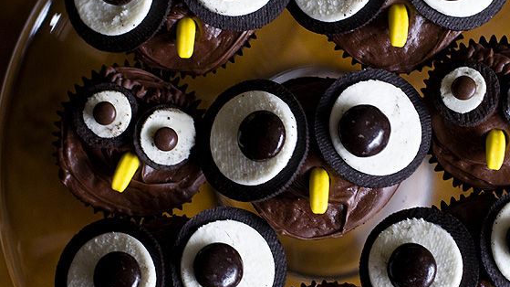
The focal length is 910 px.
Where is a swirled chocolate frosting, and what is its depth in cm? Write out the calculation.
Location: (341, 189)
Opposite edges: (307, 78), (327, 237)
Span in pixels = √((327 - 307)² + (237 - 78)²) = 160 px
Physical span ≈ 6.4 cm
Distance from the camera = focal length × physical span / span in pixels = 910 × 6.4 / 160 = 36.4 cm
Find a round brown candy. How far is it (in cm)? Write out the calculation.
Location: (364, 131)
Opposite edges: (349, 109), (379, 152)
Span in pixels = √((379 - 349)² + (152 - 109)²) = 52 px
Physical span ≈ 1.9 cm
Distance from the camera = focal length × physical span / span in pixels = 910 × 1.9 / 52 = 33.2 cm
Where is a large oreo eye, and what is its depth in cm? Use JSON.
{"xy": [419, 268], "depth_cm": 33.0}
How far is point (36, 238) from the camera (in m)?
0.359
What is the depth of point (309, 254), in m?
0.390
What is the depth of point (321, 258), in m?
0.391
